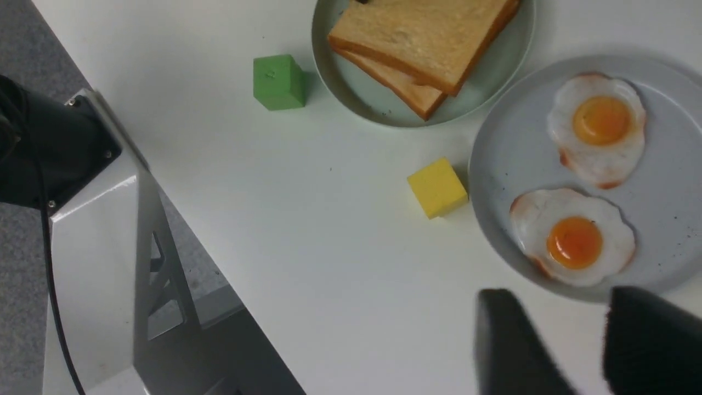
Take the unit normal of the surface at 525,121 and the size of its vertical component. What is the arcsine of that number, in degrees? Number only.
84
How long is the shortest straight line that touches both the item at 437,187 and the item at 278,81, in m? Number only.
0.125
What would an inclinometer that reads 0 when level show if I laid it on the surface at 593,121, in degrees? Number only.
3
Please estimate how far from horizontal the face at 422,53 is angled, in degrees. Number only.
11
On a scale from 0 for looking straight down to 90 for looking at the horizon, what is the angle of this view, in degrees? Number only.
18
